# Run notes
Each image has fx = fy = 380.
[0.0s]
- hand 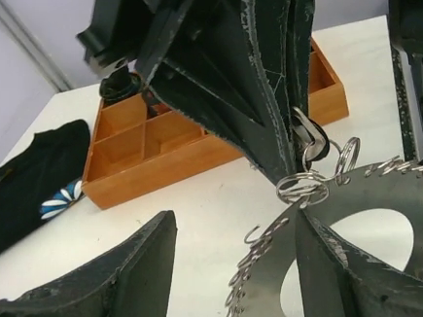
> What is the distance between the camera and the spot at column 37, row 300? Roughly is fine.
approximately 7 centimeters
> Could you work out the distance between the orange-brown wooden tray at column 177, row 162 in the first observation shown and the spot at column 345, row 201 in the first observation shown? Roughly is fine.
approximately 32 centimeters
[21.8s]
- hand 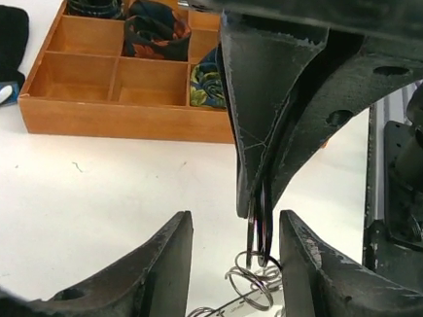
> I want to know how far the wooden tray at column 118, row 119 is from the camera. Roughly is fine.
approximately 42 centimeters
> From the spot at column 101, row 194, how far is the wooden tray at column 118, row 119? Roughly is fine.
approximately 8 centimeters
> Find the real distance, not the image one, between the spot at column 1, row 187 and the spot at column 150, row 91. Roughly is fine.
approximately 20 centimeters
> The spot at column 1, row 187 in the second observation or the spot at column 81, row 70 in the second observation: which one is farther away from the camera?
the spot at column 81, row 70 in the second observation
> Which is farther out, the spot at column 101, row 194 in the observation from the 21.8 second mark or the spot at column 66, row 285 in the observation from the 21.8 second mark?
the spot at column 101, row 194 in the observation from the 21.8 second mark
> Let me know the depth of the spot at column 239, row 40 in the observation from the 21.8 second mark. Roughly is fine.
approximately 8 centimeters
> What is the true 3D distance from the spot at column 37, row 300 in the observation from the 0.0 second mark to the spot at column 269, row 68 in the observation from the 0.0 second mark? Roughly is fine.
approximately 10 centimeters
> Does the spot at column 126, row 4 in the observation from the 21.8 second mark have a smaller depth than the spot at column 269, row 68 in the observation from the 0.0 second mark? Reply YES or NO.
NO
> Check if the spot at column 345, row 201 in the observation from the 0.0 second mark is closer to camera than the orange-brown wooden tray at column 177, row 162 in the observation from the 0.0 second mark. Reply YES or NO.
YES
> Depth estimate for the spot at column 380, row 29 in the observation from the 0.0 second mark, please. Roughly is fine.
approximately 55 centimeters
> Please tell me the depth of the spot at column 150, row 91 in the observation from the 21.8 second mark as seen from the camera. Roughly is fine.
approximately 49 centimeters
